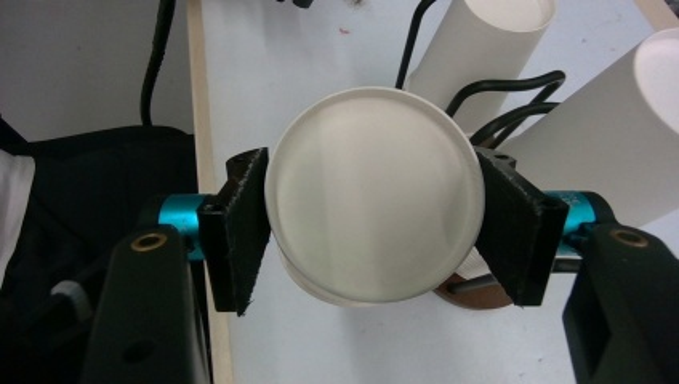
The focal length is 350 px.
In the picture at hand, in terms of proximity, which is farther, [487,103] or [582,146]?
[487,103]

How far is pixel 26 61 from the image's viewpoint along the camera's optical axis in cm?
109.0

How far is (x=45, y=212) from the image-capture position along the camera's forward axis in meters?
0.39

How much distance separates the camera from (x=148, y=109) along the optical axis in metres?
0.67

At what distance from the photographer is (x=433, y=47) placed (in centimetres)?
22.9

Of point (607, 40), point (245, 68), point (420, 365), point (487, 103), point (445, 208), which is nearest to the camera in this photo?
point (445, 208)

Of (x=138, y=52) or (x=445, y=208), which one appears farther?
(x=138, y=52)

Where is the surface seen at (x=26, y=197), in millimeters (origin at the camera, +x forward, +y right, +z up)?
(389, -352, -7)

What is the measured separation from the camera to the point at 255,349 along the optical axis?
0.25 meters

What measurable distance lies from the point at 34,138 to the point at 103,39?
39.6 centimetres

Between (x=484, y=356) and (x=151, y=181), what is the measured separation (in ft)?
1.32

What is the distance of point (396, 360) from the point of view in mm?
252

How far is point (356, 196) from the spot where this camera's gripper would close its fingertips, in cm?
1.7

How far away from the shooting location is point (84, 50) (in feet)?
3.68

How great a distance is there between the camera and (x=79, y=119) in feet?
3.36

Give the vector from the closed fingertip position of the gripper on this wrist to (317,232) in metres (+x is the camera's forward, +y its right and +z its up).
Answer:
(-0.018, -0.015, -0.005)

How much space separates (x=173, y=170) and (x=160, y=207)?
39.1 cm

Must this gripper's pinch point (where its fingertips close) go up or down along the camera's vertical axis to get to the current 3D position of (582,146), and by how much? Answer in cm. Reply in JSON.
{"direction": "up", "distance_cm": 2.4}

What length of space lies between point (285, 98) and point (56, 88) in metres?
1.11

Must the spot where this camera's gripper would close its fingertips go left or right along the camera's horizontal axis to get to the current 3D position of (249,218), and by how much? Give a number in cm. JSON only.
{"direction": "left", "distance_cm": 3.2}

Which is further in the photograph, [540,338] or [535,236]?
[540,338]

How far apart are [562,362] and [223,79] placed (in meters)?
0.38

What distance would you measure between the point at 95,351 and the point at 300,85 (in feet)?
1.05

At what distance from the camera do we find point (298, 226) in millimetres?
94

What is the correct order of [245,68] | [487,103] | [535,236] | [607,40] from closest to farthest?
[535,236] < [487,103] < [245,68] < [607,40]

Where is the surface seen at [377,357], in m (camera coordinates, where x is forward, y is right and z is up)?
(0.253, 0.028, -0.121)

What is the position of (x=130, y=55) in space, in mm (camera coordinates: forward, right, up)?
(1125, -679, 445)
